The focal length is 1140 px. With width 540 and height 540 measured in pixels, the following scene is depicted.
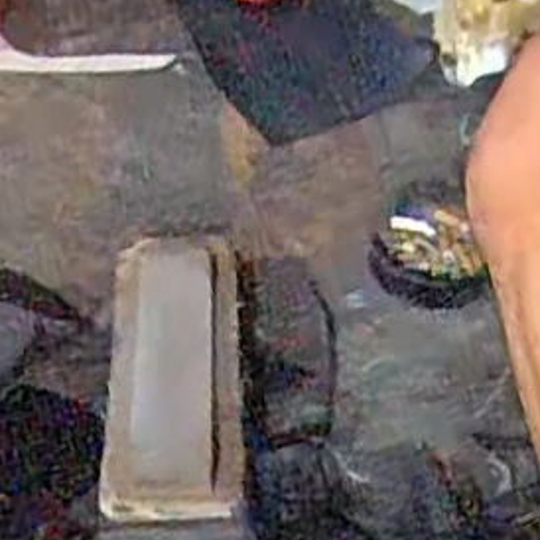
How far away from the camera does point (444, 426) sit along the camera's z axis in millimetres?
761

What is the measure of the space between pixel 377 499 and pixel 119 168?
340mm

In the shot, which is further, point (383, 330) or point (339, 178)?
point (339, 178)

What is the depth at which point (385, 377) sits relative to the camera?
2.587 ft

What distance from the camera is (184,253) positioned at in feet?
2.715

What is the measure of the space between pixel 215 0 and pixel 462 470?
511 millimetres

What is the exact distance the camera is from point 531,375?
21.63 inches

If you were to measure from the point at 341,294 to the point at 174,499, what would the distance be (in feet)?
0.701

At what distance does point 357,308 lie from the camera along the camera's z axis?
82.0cm

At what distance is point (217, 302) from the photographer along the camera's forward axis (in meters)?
0.808

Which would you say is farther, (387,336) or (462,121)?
(462,121)

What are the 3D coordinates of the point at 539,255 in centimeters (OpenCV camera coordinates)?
(13.2, -0.7, 55.2)

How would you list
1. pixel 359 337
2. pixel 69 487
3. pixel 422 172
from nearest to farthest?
pixel 69 487, pixel 359 337, pixel 422 172

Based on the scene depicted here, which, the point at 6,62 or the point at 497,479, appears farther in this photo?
the point at 6,62

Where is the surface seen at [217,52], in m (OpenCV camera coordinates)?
(-0.043, -0.183, 0.982)

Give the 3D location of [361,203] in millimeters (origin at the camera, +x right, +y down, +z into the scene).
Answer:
(71, -51, 883)

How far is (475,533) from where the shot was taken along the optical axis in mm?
702

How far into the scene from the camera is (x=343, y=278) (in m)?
0.836

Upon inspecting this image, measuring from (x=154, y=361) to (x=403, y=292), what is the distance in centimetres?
19.5

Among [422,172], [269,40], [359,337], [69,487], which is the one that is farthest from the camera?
[269,40]

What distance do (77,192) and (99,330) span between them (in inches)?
5.29

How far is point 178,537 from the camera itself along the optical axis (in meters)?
0.677

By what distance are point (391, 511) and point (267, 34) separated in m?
0.454
